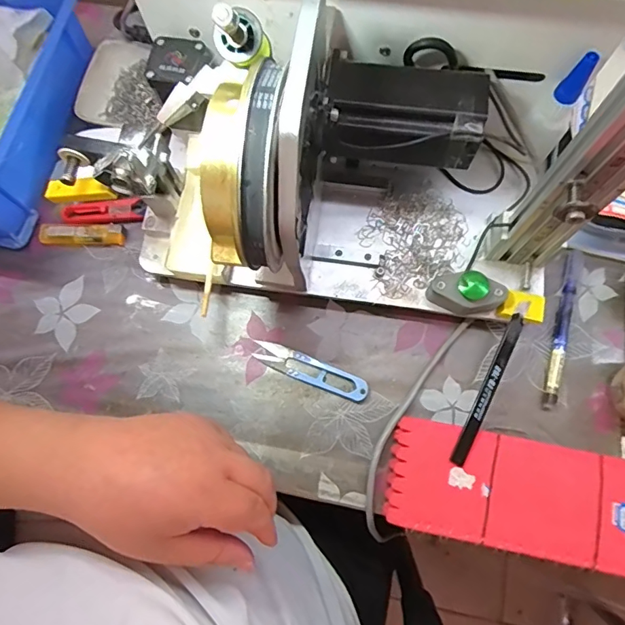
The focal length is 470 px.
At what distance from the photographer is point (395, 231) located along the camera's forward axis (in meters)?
0.412

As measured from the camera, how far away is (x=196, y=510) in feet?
0.819

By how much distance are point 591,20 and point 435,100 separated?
113 millimetres

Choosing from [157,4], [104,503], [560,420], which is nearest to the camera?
[104,503]

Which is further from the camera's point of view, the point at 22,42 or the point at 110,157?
the point at 22,42

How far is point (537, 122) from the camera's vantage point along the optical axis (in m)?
0.387

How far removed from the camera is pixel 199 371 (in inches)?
16.15

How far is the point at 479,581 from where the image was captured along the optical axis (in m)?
0.952

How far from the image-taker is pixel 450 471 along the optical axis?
0.356 meters

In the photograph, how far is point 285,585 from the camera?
0.345 m

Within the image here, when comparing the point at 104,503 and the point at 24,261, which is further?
the point at 24,261

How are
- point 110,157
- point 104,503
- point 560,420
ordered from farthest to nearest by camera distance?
1. point 560,420
2. point 110,157
3. point 104,503

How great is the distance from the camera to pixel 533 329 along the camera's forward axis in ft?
1.332

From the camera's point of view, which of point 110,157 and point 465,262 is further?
point 465,262

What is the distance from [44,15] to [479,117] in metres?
0.410

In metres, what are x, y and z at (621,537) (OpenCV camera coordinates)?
(0.224, 0.163, 0.340)

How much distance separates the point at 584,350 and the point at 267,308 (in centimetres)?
27.6

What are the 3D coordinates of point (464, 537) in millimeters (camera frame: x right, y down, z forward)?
(111, 165, 343)

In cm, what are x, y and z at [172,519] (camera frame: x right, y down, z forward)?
(-7.4, 11.0, 24.9)

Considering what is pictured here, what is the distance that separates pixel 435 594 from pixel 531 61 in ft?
3.218

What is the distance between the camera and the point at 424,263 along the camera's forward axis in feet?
1.322

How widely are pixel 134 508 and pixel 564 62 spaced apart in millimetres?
412

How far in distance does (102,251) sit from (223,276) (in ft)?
0.442
